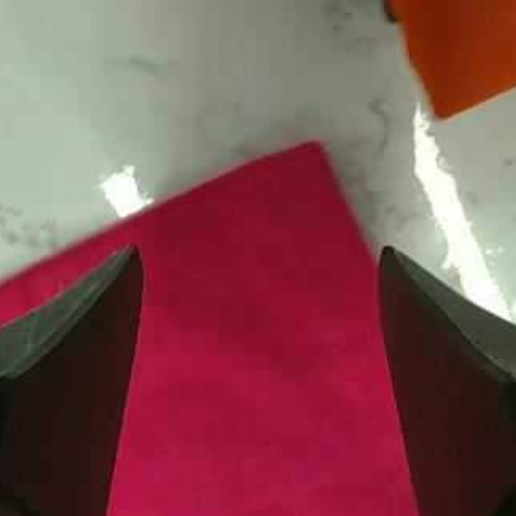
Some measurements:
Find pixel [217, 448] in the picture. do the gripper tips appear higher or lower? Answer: higher
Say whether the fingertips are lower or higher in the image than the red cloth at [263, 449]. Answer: higher
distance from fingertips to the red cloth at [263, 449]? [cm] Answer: 6.8
